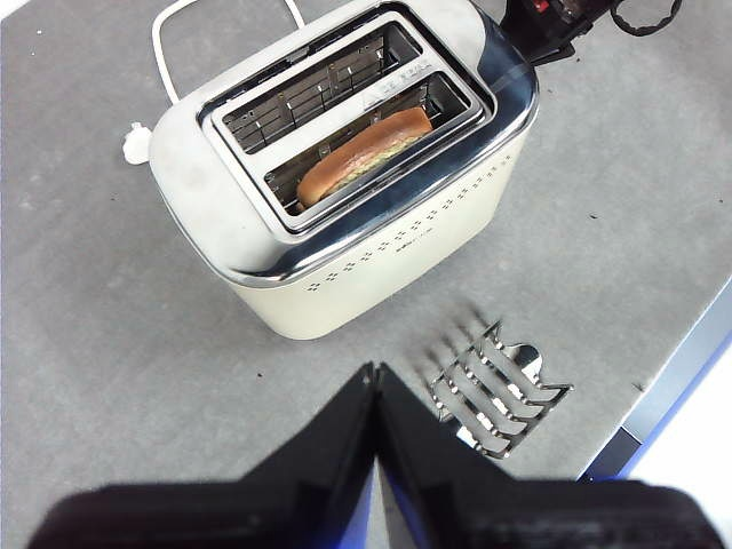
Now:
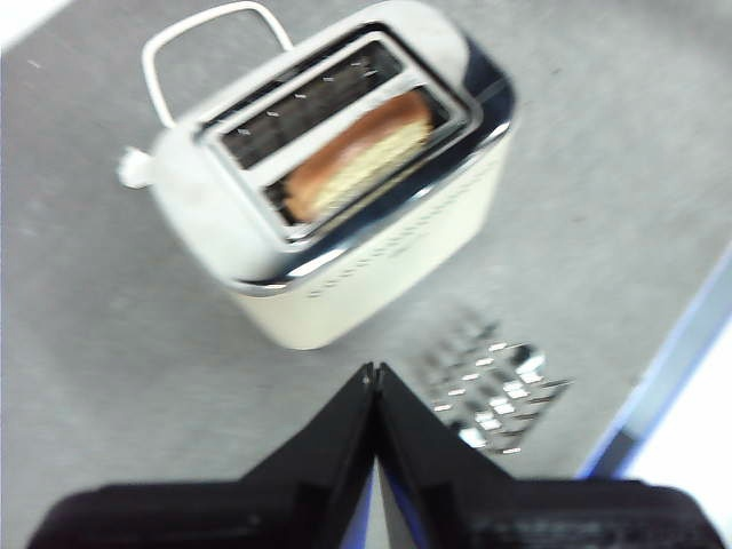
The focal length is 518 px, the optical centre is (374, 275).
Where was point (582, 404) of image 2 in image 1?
[585, 408]
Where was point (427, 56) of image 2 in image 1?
[445, 40]
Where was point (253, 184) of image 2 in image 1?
[255, 169]
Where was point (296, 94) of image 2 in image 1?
[306, 74]
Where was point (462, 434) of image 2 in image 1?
[461, 432]
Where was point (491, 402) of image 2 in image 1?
[492, 401]
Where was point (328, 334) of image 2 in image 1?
[329, 325]
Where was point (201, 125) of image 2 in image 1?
[206, 103]
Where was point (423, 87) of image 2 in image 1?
[440, 73]
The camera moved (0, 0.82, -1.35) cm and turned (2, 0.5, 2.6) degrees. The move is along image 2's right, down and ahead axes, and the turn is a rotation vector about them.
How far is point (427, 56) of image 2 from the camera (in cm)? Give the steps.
Match in image 1: (445, 40)
Lens distortion: small
Without the rotation = (445, 40) rotated by (-2, -0.5, -2.6) degrees = (429, 59)
Shift in y = 59 - 56 = 3 px, too small to triangulate
Estimated depth ≈ 37.8 cm
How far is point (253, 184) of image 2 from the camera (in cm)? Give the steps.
Match in image 1: (255, 169)
Lens distortion: small
Without the rotation = (255, 169) rotated by (-2, -0.5, -2.6) degrees = (247, 193)
Shift in y = 193 - 184 = 9 px, too small to triangulate
Estimated depth ≈ 34.3 cm
